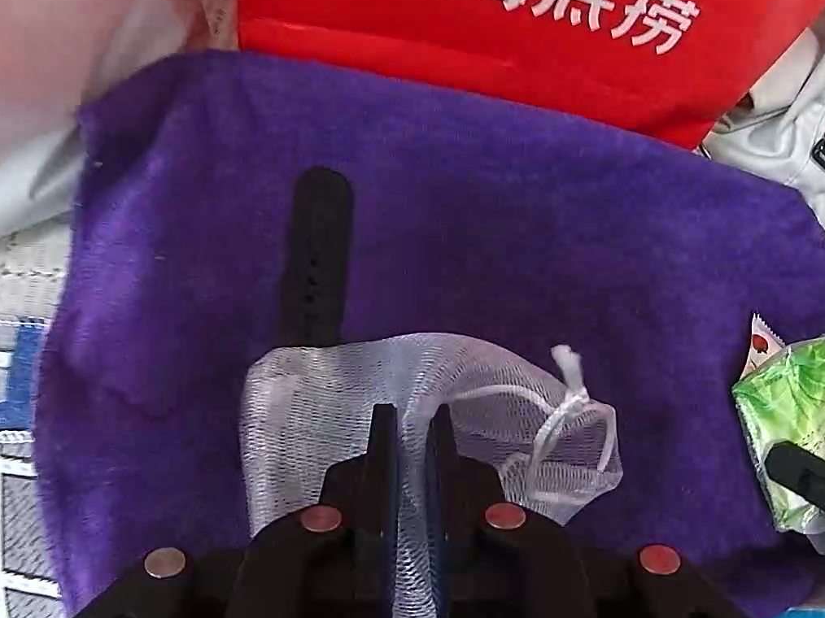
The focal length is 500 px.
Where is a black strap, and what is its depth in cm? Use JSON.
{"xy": [316, 257], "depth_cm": 16.9}
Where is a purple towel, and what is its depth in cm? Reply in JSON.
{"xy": [496, 249], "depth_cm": 18.9}
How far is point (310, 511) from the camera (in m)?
0.08
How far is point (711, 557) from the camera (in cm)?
16.0
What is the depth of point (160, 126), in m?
0.14
